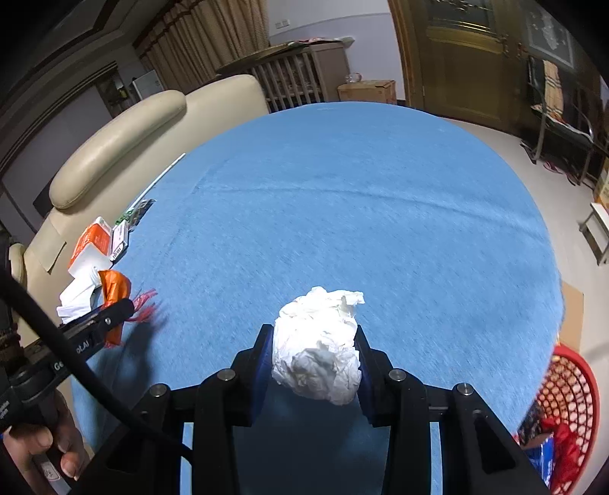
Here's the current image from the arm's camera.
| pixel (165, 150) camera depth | 0.553 metres |
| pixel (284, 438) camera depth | 0.126 metres |
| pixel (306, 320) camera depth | 0.110 metres |
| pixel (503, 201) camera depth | 0.193 metres |
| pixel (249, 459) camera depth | 0.119 metres |
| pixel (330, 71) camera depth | 1.483 metres |
